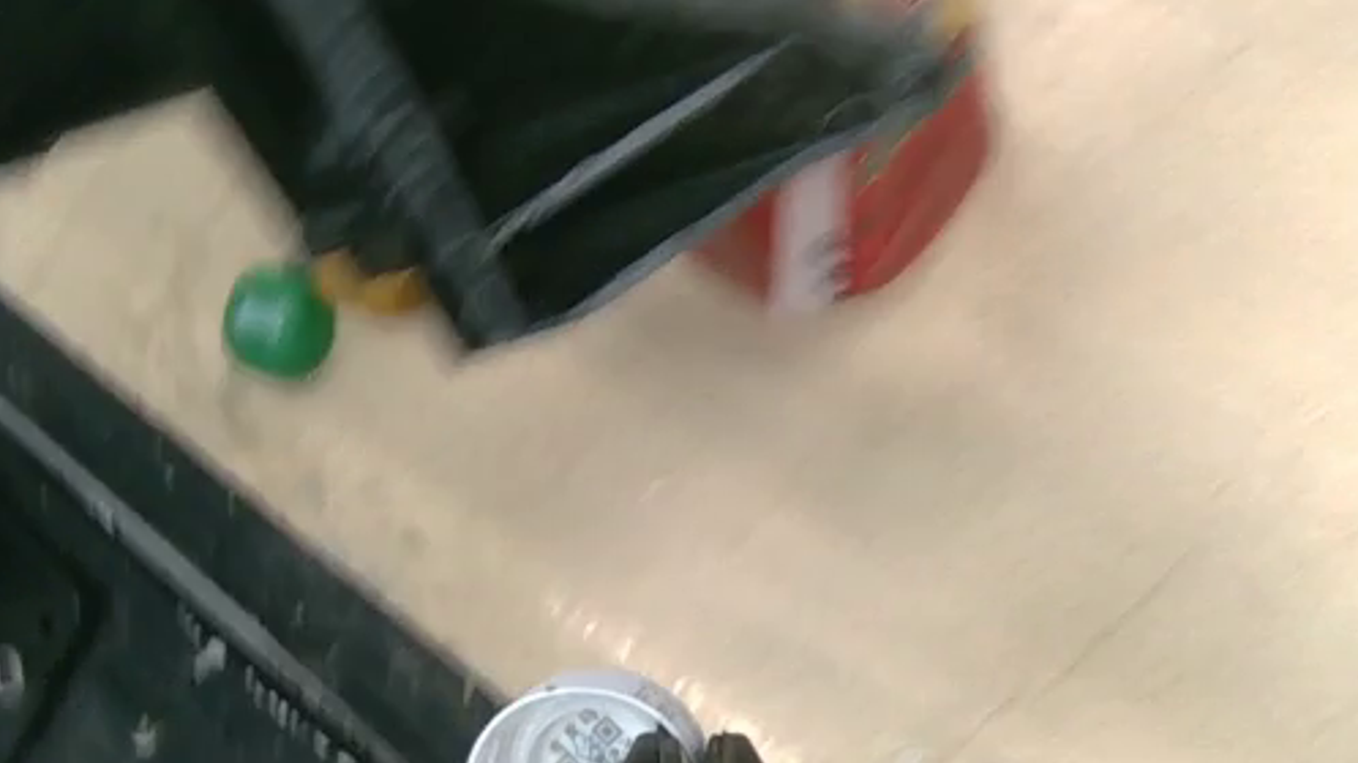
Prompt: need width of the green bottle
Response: 2.9cm

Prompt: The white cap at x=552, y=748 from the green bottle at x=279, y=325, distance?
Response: 19.9cm

